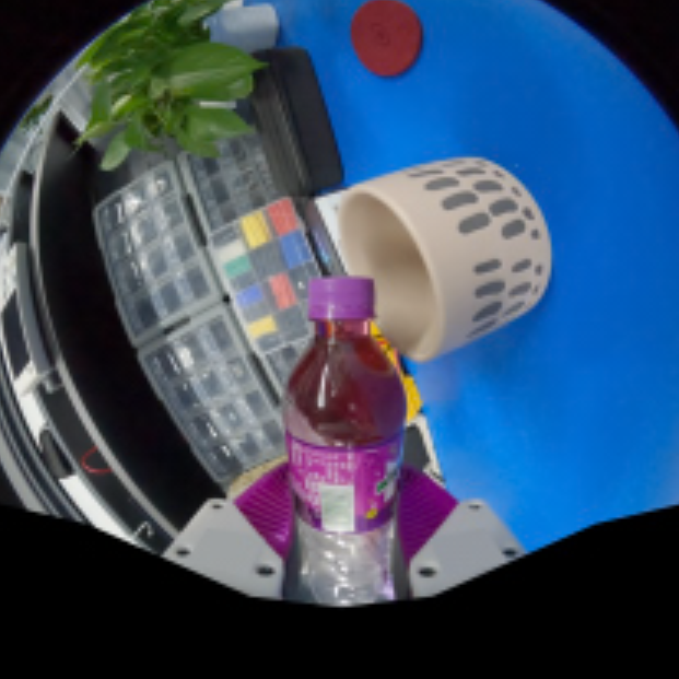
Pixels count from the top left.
From the camera, the spot at pixel column 585, row 369 is more distant than the spot at pixel column 437, row 195 by 25 mm.
The distance between the lens and the coloured cube at column 277, row 257 is 370 mm.
As the crow flies, the spot at pixel column 559, row 346 to the coloured cube at column 277, row 257 is 339 mm.
